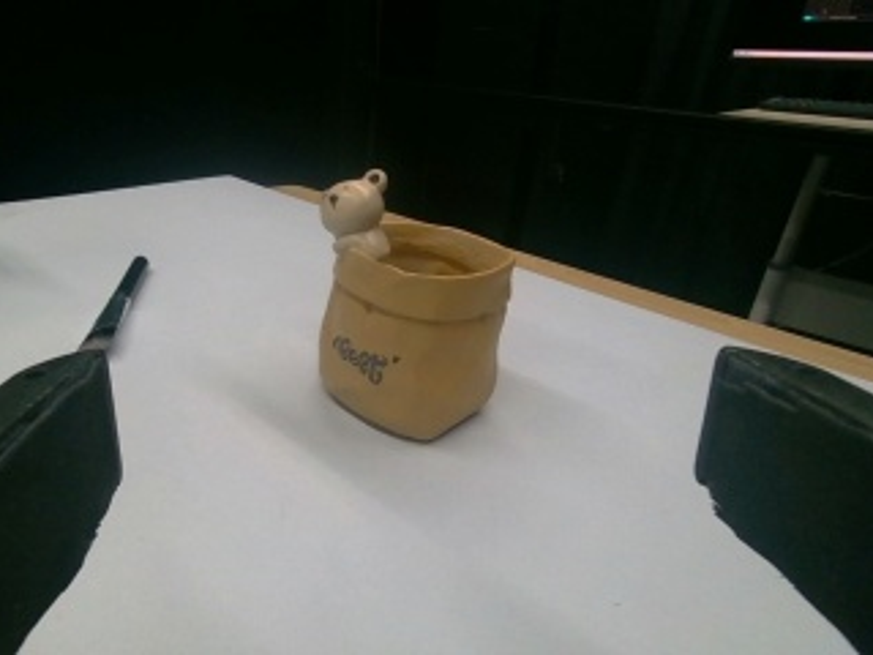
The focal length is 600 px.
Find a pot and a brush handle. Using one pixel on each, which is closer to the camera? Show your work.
Pot: pixel (416, 339), depth ~ 23.9 cm
Brush handle: pixel (113, 307), depth ~ 34.7 cm
Comparison: 23.9 < 34.7
Answer: pot
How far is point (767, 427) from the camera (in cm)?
7.3
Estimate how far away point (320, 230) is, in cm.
54.7
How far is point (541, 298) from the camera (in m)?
0.420
